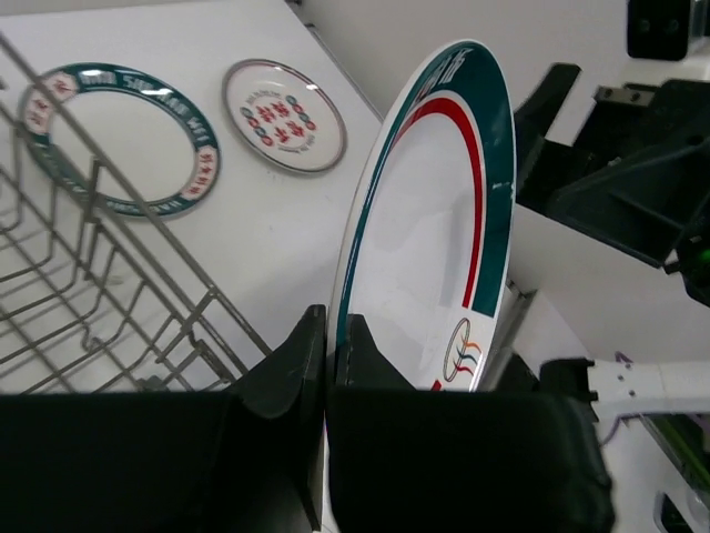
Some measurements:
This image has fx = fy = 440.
- So how far away from us is the surface at (526, 333) in this picture?
[1] 1.24 meters [2] 0.78 meters [3] 0.31 meters [4] 0.49 meters
- [2] 0.78 meters
- Which of the surface at (265, 31) or the surface at (200, 368) is the shorter distance from the camera?
[1] the surface at (265, 31) [2] the surface at (200, 368)
- [2] the surface at (200, 368)
- What's the z-distance of the green-lettered plate at (123, 133) from the camera?
[1] 0.49 meters [2] 0.31 meters [3] 0.20 meters
- [1] 0.49 meters
- Does the surface at (568, 107) lie farther from the camera than the surface at (382, 324)?
[1] No [2] Yes
- [2] Yes
- What depth would a depth sensor at the camera report for the surface at (389, 348)?
[1] 0.20 meters [2] 0.33 meters
- [1] 0.20 meters
